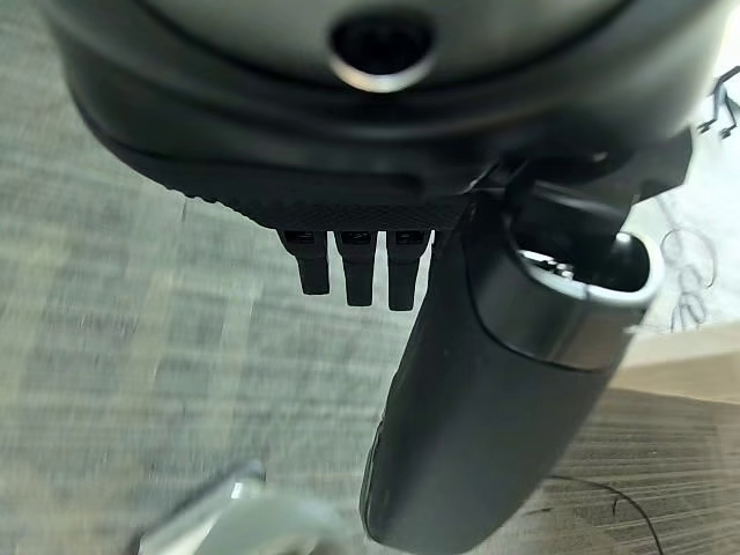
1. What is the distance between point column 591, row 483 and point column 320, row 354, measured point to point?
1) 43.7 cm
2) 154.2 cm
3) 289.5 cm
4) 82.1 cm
4
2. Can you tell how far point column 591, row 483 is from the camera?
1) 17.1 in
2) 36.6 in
2
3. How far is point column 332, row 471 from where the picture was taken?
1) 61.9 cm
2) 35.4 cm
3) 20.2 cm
1
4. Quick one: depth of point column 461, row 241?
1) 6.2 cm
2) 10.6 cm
1
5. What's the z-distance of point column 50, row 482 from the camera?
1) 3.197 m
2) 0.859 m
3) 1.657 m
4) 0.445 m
4
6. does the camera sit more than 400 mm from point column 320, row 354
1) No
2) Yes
2
